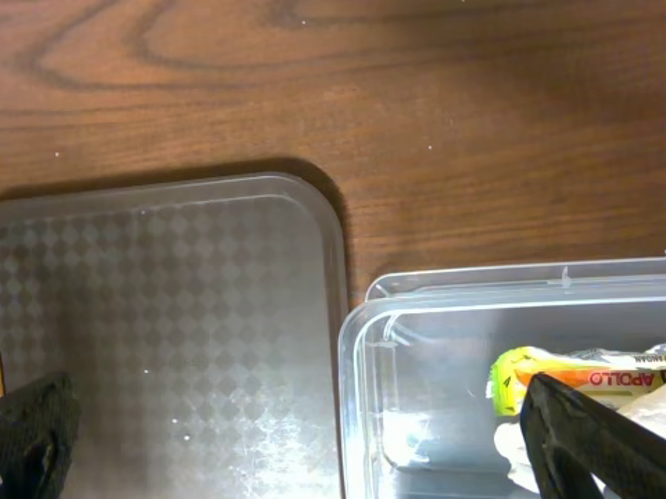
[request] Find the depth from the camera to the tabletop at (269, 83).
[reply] 0.300 m
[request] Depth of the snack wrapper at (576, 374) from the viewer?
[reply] 0.254 m
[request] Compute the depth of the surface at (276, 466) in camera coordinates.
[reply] 0.303 m
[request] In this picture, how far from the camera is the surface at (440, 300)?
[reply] 0.269 m
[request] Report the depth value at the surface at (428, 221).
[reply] 0.289 m
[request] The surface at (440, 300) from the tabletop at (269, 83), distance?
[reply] 0.178 m
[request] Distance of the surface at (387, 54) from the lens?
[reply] 0.290 m
